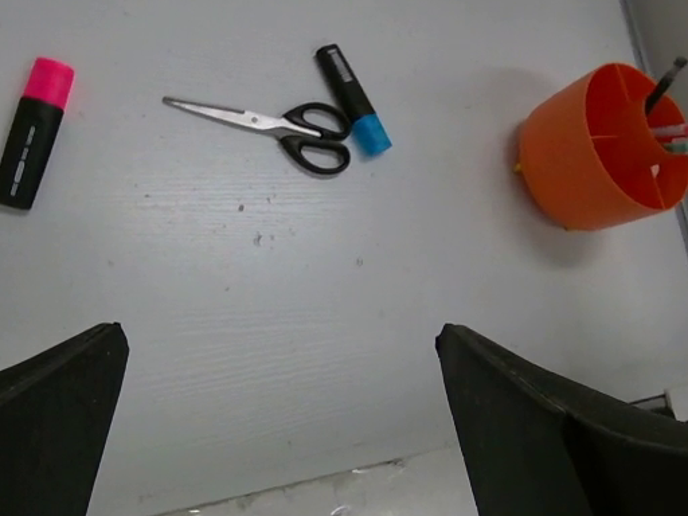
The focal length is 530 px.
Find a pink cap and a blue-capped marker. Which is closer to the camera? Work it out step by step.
Pink cap: pixel (51, 77), depth: about 34.9 cm
Blue-capped marker: pixel (371, 136), depth: about 45.1 cm
Compare the depths: 34.9 < 45.1
Closer: pink cap
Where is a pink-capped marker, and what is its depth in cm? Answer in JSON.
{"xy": [39, 110], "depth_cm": 34.2}
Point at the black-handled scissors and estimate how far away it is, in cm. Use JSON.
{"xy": [296, 133], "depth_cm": 43.2}
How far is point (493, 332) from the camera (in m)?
0.479
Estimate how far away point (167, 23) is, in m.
0.410
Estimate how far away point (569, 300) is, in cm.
52.8
